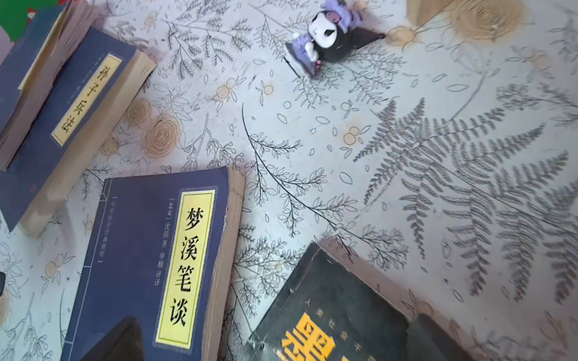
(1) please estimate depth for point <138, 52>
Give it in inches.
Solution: Approx. 11.0in.
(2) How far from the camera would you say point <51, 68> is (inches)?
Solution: Approx. 12.3in.
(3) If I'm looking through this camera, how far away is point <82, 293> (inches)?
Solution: Approx. 9.6in.
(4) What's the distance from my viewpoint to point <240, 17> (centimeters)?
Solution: Approx. 28.7cm.
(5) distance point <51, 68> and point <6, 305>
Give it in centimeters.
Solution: Approx. 21.3cm.
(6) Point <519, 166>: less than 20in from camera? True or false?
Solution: True.
